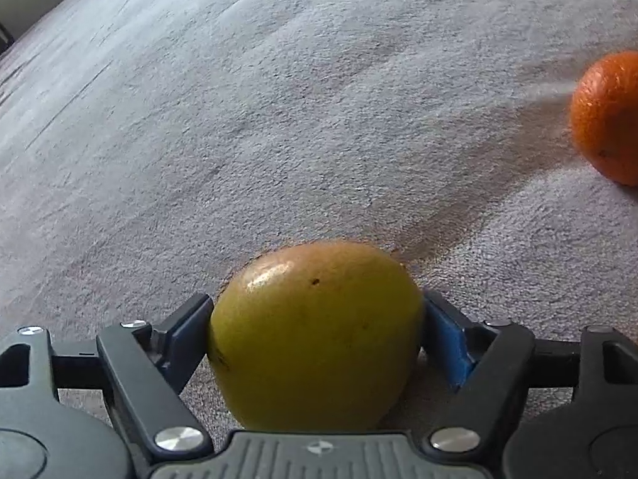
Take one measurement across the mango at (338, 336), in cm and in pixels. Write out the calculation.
True size: about 5.9 cm
Edge pixels: (207, 336), (420, 336)
Apparent size = 420 - 207 = 213 px
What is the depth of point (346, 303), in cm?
11.6
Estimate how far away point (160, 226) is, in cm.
25.2
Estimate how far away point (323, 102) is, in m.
0.248
